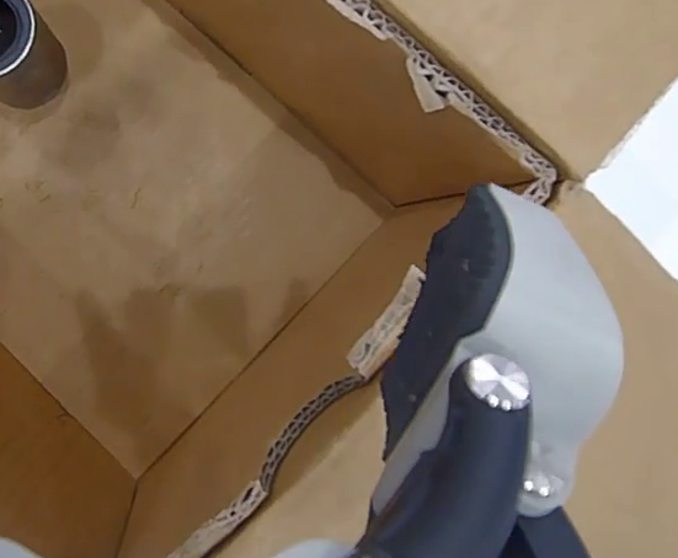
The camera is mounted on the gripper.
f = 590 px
Work out how far the spot at pixel (12, 156) is from the spot at pixel (260, 262). Use meters. Leave out the unit.
0.160

please estimate depth for the spot at pixel (132, 312)
Use meters. Leave out the unit.
0.328

how far away is the spot at pixel (546, 182) from the spot at pixel (33, 197)
Use meters. Leave out the unit.
0.264

How far is the spot at pixel (80, 75) from where the picture was taken in meters? Leave out the unit.
0.311

Quick one: depth of the spot at pixel (411, 155) in meters? Leave out the unit.
0.271

Between the spot at pixel (546, 182) and the spot at pixel (12, 156), how much farther out is the latter in meters? Leave out the unit.
0.098

